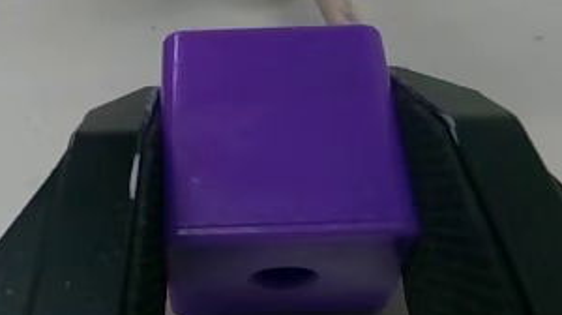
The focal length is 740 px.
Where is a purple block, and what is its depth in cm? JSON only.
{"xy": [291, 216], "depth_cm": 7.8}
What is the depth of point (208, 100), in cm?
8.8
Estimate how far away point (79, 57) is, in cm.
12.6
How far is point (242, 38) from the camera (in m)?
0.093
